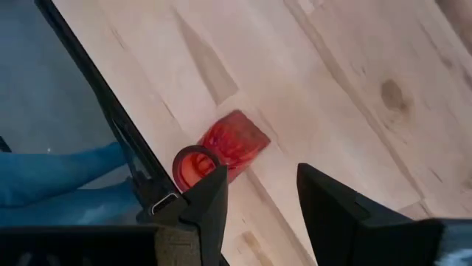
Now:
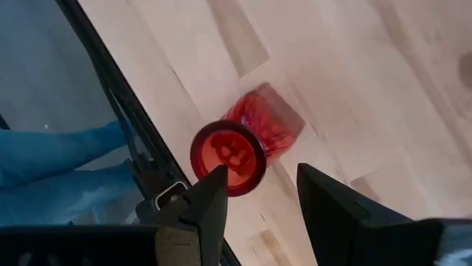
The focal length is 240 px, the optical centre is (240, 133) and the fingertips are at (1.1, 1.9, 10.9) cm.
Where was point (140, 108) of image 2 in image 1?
[137, 134]
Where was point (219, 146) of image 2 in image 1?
[193, 163]
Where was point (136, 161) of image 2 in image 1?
[135, 177]
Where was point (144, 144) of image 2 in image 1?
[142, 164]
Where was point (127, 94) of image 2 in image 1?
[126, 122]
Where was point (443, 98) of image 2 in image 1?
[374, 116]
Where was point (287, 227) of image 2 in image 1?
[264, 228]
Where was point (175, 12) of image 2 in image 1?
[162, 54]
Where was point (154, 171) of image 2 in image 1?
[151, 184]
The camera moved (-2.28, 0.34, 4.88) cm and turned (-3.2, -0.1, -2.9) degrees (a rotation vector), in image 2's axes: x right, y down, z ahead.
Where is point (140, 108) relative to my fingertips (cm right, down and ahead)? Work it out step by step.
Same point in image 1: (137, 134)
Lens distortion: small
With the camera's turn undone = (137, 134) rotated by (3.2, 0.1, 2.9) degrees = (138, 115)
Parallax in y = 115 - 108 = 7 px, too small to triangulate
Depth ≈ 24.5 cm
Right of the camera = (x - centre x) * depth / focal length = (140 - 240) * 24.5 / 240 = -10.2 cm
Down from the camera = (y - centre y) * depth / focal length = (108 - 133) * 24.5 / 240 = -2.6 cm
From the fingertips = (right, down, depth) - fingertips = (-10.2, -2.6, 24.5) - (1.1, 1.9, 10.9) = (-11.3, -4.5, 13.6) cm
Is that point where the fingertips would close? no
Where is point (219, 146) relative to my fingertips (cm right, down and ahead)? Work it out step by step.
Same point in image 1: (193, 163)
Lens distortion: small
With the camera's turn undone = (193, 163) rotated by (3.2, 0.1, 2.9) degrees = (193, 147)
Parallax in x = 193 - 219 = -26 px
Pixels from centre = 193 - 240 = -47 px
Depth = (focal length * move right - pixels from centre * move ahead) / parallax = (240 * (-2.28) - (-47) * 4.88) / (-26) = (-547.2 - (-229.36)) / (-26) = -317.84 / (-26) = 12.2 cm
Right of the camera = (x - centre x) * depth / focal length = (219 - 240) * 12.2 / 240 = -1.1 cm
Down from the camera = (y - centre y) * depth / focal length = (146 - 133) * 12.2 / 240 = 0.7 cm
From the fingertips = (right, down, depth) - fingertips = (-1.1, 0.7, 12.2) - (1.1, 1.9, 10.9) = (-2.2, -1.2, 1.3) cm
Is that point where the fingertips would close? no
